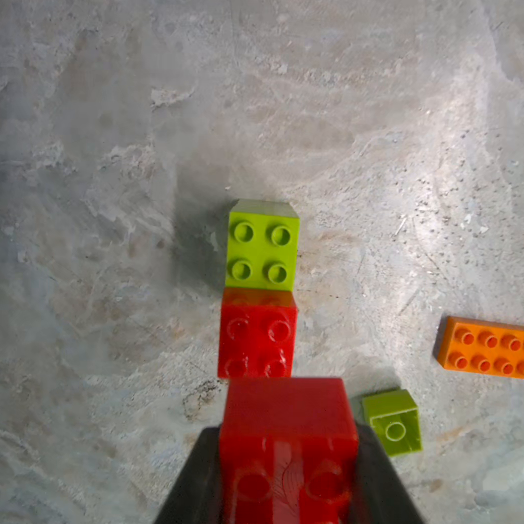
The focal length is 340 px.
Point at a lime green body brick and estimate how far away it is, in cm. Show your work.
Pixel: (264, 245)
Opposite edges: (227, 243), (297, 248)
Apparent span = √((297 − 227)² + (248 − 243)²) = 70 px
True span ≈ 3.6 cm
Distance from the camera = focal length × true span / apparent span = 340 × 3.6 / 70 = 17.5 cm
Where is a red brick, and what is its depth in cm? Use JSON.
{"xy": [290, 425], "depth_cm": 8.0}
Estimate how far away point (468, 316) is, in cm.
23.0
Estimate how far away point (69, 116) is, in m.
0.191
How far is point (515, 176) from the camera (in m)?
0.210
